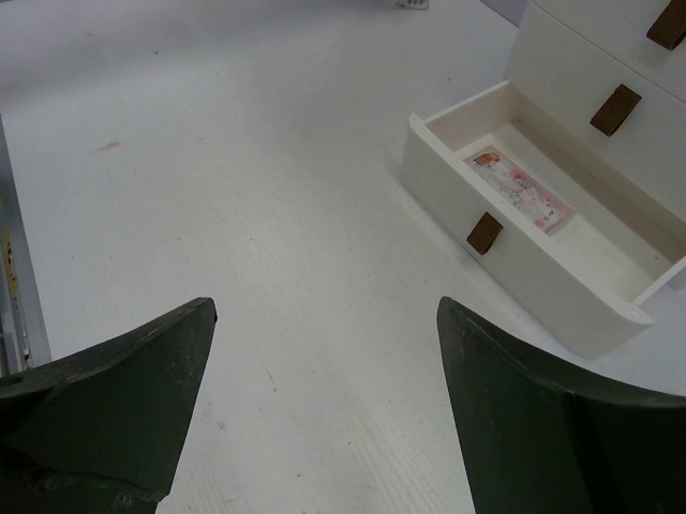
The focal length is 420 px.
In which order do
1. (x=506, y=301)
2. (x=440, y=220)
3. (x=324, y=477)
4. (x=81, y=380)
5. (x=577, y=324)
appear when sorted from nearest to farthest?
(x=81, y=380)
(x=324, y=477)
(x=577, y=324)
(x=506, y=301)
(x=440, y=220)

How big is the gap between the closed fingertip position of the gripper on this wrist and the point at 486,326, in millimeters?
57

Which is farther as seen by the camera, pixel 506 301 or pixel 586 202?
pixel 586 202

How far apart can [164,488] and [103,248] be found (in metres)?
0.364

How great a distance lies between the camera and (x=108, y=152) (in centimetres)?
48.3

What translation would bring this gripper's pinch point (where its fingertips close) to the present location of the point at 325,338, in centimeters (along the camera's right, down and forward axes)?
(-0.9, 4.9, 21.5)

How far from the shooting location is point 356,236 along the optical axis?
42.1 centimetres

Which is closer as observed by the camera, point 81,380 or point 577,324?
point 81,380

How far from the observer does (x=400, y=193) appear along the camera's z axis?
1.482ft

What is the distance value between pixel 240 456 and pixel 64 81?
54.1 centimetres

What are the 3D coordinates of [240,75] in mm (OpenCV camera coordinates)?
(-138, -252, 559)

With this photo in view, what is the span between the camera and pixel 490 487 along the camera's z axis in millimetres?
100

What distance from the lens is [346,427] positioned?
1.067ft

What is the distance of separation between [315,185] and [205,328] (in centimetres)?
33.2

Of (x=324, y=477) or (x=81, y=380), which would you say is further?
(x=324, y=477)

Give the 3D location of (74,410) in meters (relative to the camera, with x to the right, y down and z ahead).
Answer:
(-0.047, 0.026, 0.073)

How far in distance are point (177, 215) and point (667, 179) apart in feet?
1.462

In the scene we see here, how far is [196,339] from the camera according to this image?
134 millimetres

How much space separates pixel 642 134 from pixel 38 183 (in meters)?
0.592

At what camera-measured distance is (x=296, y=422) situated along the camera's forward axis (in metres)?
0.327

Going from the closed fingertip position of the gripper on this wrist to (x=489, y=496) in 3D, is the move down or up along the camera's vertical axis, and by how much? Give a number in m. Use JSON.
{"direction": "down", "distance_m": 0.040}

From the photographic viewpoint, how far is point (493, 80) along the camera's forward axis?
0.555m

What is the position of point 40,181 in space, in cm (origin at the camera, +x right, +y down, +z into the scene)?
(-33.5, -9.0, 45.8)

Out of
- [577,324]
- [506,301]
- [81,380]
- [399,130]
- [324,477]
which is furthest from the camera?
[399,130]

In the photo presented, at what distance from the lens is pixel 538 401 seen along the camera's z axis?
0.250 ft

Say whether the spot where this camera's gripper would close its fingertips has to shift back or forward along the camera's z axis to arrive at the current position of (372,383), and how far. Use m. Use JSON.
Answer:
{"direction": "forward", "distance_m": 0.194}
